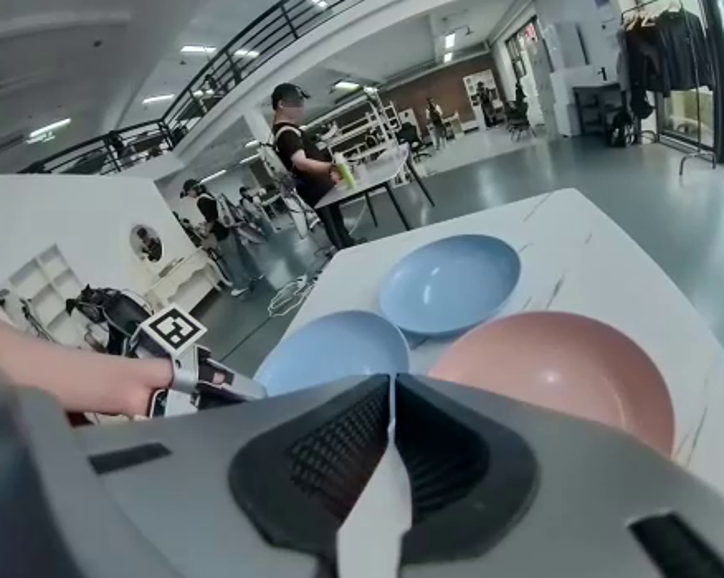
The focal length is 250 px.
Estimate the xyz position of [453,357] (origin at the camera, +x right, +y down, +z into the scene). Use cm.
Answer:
(10.9, 8.5, 28.8)

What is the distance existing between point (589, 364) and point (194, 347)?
18.58 inches

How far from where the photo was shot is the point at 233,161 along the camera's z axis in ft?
16.198

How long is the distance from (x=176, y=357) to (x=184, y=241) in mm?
4087

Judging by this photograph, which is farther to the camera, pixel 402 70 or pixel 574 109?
pixel 402 70

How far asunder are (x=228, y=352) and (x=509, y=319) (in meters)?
2.493

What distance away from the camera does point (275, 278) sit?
10.340ft

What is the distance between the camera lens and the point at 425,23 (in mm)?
2820

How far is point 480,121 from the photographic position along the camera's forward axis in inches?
173.54

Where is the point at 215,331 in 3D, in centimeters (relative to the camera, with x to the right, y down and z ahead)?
(-168.8, 50.9, 276.0)

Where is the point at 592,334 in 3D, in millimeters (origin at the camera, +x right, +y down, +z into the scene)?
(250, 59, 209)

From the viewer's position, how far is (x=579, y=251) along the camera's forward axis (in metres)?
0.324

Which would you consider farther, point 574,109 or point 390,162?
point 574,109

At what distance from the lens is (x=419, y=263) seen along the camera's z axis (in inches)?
19.95

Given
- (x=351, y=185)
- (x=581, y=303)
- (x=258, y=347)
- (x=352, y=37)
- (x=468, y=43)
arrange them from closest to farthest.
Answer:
(x=581, y=303)
(x=351, y=185)
(x=258, y=347)
(x=352, y=37)
(x=468, y=43)

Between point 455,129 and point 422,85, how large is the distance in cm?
127.0

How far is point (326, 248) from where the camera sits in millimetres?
3129

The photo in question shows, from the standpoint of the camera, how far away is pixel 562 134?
2668 millimetres

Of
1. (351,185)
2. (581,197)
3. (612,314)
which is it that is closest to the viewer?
(612,314)

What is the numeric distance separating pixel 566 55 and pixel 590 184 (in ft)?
7.813

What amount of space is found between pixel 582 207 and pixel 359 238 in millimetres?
2588

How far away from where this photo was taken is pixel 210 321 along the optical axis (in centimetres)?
307.5

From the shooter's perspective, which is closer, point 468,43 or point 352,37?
point 352,37
